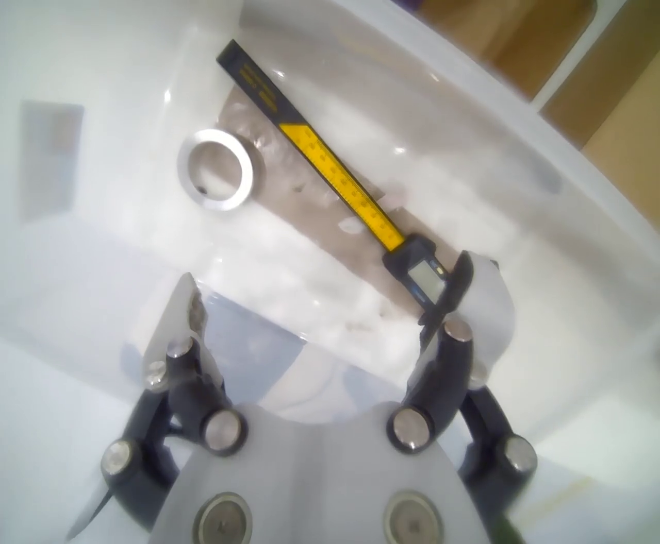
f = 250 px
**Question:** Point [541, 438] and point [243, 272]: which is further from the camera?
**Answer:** Point [541, 438]

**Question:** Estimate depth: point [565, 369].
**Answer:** Approx. 22.9 centimetres

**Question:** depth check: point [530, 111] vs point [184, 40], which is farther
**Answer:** Point [184, 40]

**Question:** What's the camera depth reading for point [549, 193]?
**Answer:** Approx. 16.5 centimetres

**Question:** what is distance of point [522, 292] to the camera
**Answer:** Approx. 19.8 centimetres

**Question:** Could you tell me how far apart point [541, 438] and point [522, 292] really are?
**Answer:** Approx. 22.4 centimetres

